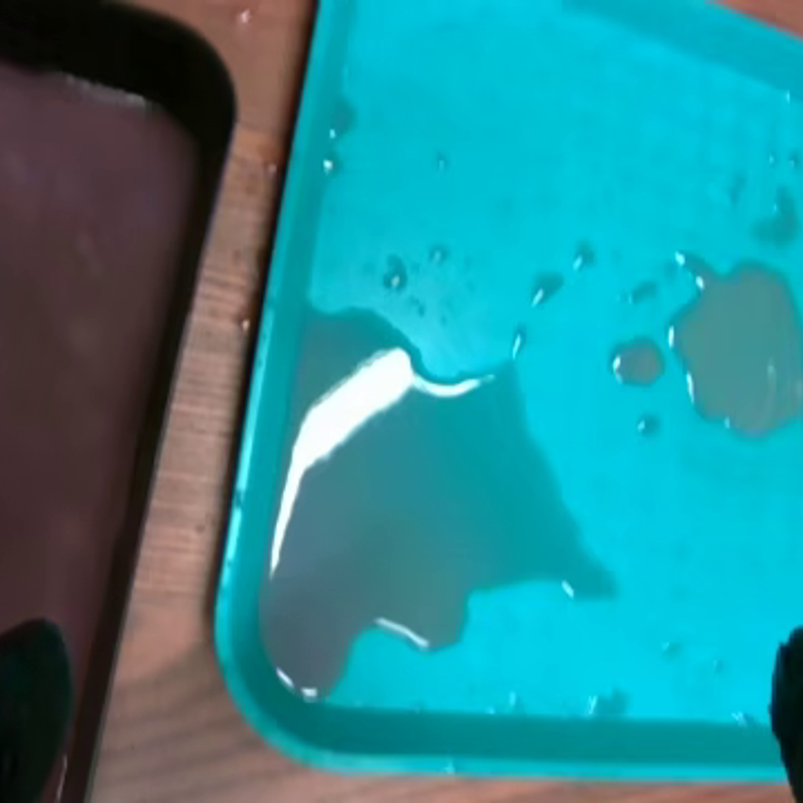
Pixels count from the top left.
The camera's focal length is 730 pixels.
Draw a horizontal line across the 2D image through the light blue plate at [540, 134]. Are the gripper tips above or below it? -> below
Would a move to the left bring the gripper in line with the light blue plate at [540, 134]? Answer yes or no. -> no
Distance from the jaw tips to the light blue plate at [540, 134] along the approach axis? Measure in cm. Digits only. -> 22.5
